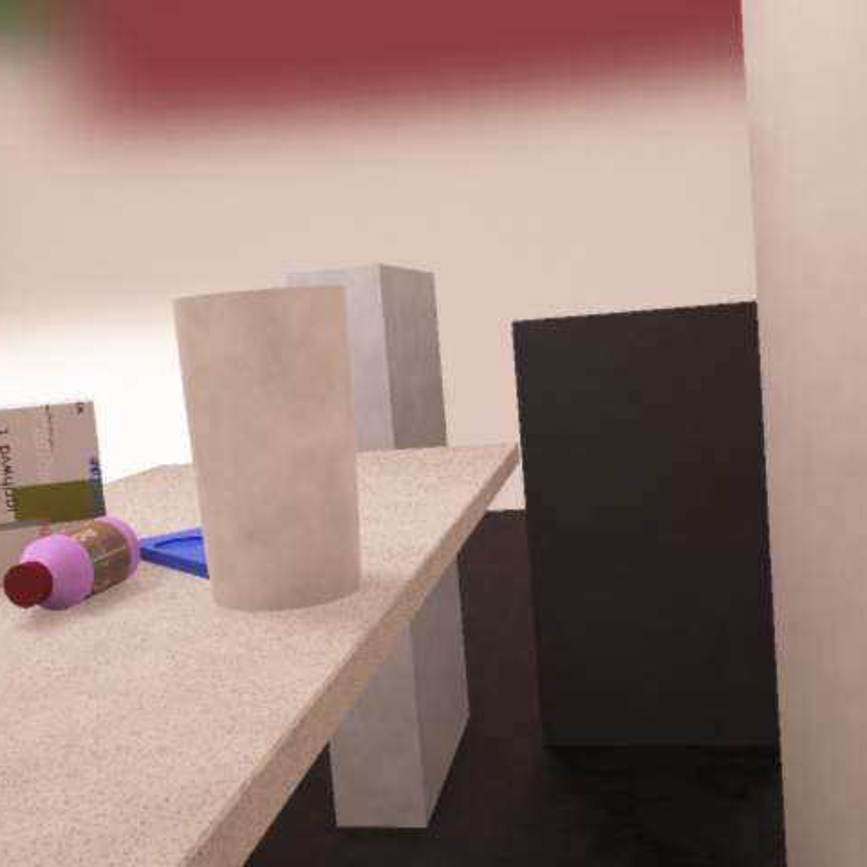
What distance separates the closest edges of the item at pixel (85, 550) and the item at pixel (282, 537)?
7.8 cm
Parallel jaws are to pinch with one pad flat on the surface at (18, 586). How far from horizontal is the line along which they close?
0 deg
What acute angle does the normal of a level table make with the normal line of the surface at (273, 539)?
87 deg
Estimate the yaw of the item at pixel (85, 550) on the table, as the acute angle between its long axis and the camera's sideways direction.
76 deg
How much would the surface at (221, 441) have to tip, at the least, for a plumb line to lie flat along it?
2 deg
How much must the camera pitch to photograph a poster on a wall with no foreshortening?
6 deg
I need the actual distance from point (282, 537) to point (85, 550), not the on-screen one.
15.8 cm
